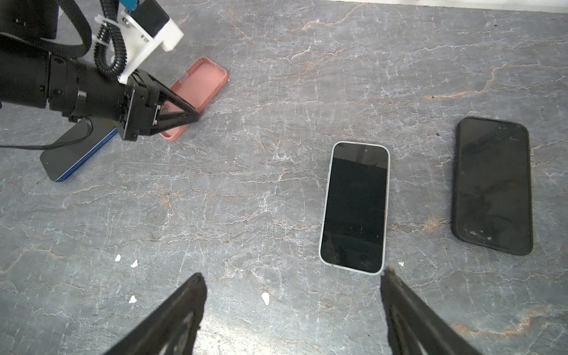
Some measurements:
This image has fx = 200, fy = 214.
Input: Which side, left or right, should the arm veer to deliberately nudge the black-screened phone at column 492, row 209?
Output: right
Input: Is it true or false that the black-screened phone at column 492, row 209 lies on the side of the white-rimmed phone at column 353, row 228 opposite the right?
Output: false
